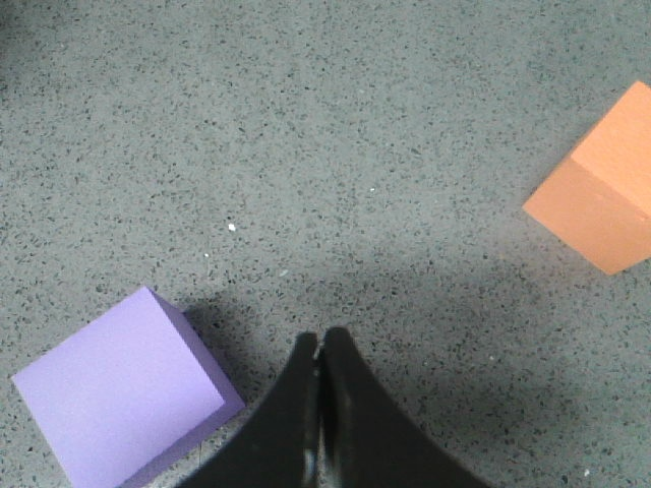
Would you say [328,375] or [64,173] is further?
[64,173]

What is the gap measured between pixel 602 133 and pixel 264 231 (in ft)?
0.578

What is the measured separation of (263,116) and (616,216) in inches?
7.80

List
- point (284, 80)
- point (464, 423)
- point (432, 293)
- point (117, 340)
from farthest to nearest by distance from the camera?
point (284, 80), point (432, 293), point (464, 423), point (117, 340)

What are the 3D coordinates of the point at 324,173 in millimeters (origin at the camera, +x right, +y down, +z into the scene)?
(2, -35, 295)

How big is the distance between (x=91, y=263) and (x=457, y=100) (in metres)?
0.236

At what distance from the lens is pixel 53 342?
0.260 meters

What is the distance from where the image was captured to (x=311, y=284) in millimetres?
273

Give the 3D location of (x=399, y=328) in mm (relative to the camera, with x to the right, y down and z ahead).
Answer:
(41, 51, 265)

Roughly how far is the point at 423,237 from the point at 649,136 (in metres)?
0.117

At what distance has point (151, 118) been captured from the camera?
1.001ft

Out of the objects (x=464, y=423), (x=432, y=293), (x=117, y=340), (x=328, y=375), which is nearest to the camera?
(x=328, y=375)

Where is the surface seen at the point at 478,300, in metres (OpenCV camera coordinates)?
(0.084, 0.037, 0.272)

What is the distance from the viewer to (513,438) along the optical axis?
0.817 feet

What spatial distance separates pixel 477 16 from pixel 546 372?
0.229 metres

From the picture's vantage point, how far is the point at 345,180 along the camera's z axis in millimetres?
294

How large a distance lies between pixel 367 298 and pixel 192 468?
120 mm

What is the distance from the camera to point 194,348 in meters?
0.216

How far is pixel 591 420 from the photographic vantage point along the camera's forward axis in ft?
0.829

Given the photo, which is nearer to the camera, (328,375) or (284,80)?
(328,375)

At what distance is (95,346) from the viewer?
201 mm

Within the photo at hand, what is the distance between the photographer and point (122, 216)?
283 millimetres
